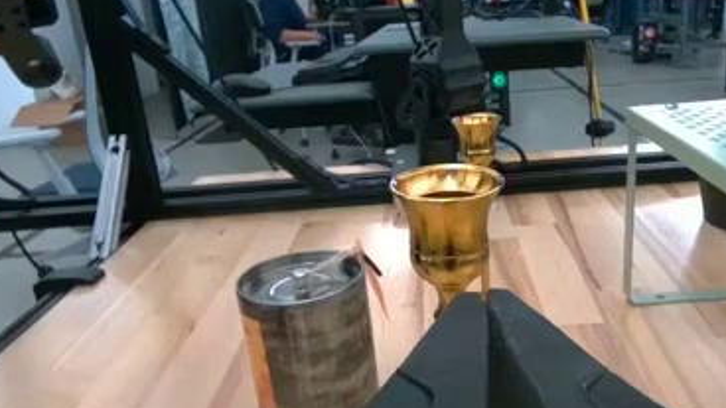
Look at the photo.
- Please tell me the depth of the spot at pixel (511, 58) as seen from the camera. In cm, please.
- About 110.2 cm
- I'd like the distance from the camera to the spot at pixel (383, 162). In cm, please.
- About 90.4 cm
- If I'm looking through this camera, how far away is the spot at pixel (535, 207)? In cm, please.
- About 69.4 cm
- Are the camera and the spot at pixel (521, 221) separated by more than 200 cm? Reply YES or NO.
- NO
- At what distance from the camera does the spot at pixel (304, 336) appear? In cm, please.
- About 34.8 cm
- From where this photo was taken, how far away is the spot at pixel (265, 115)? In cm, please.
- About 117.5 cm
